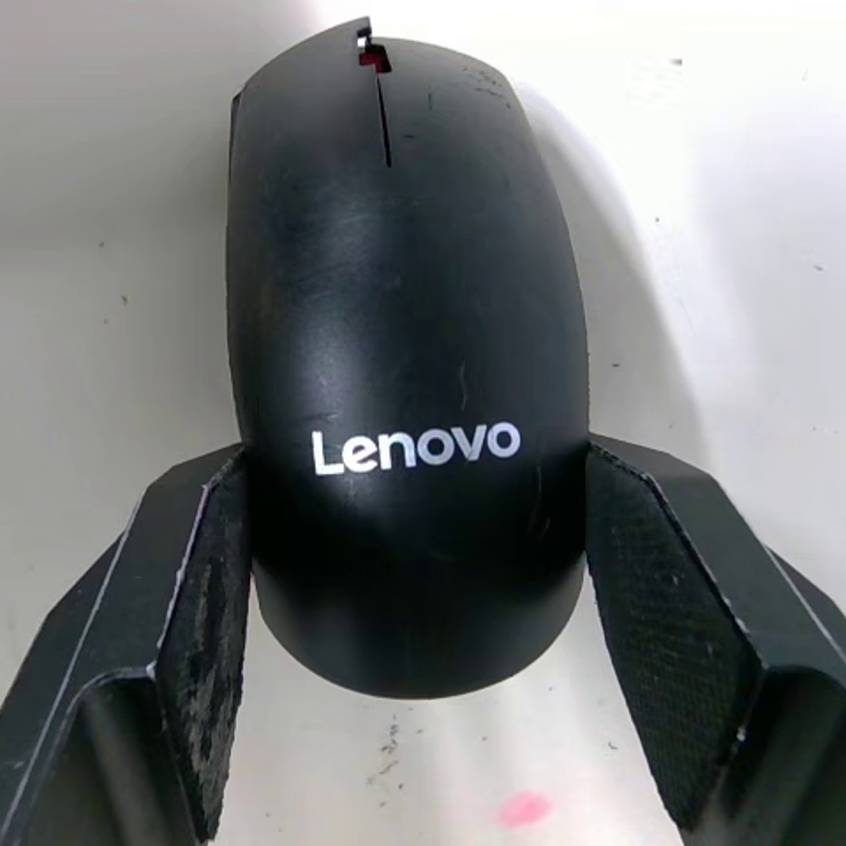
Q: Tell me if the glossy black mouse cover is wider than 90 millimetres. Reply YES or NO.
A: NO.
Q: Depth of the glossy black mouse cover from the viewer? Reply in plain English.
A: From where the picture was taken, the glossy black mouse cover is about 88 millimetres away.
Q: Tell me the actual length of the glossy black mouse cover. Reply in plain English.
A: At its longest, the glossy black mouse cover measures roughly 97 millimetres.
